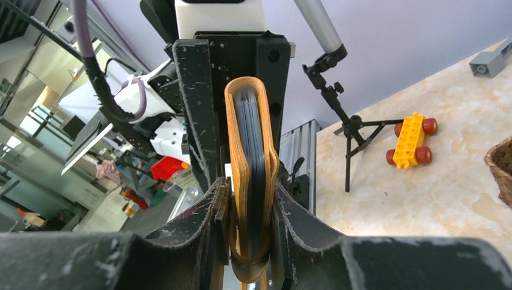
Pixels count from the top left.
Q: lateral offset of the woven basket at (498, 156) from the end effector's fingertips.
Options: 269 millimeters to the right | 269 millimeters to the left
269 millimeters to the right

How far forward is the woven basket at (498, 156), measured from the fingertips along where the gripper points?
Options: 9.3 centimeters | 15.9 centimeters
9.3 centimeters

